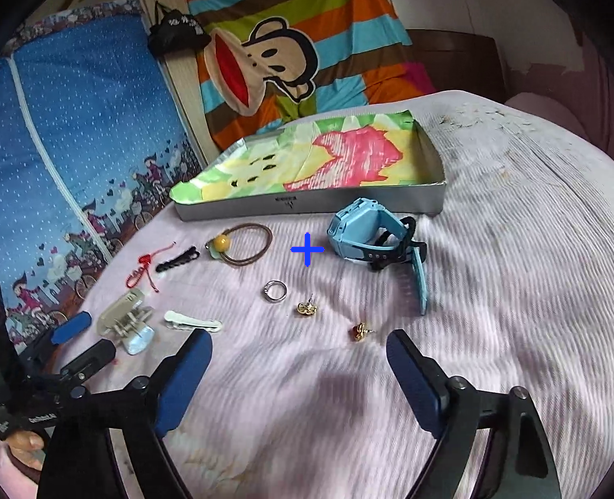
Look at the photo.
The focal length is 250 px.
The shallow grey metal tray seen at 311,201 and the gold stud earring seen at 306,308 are 11.1 cm apart.
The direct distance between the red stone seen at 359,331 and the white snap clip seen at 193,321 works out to 13.7 cm.
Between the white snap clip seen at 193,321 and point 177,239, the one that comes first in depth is the white snap clip seen at 193,321.
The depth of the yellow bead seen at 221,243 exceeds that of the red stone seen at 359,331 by 7.6 cm.
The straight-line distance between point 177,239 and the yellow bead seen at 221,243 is 9.8 cm.
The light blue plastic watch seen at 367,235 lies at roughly 21.7 cm from the camera.
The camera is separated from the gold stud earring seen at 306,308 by 19.1 cm.
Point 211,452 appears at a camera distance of 9.7 cm.
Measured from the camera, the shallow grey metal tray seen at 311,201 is 24.8 cm away.
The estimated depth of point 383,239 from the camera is 21.7 cm.
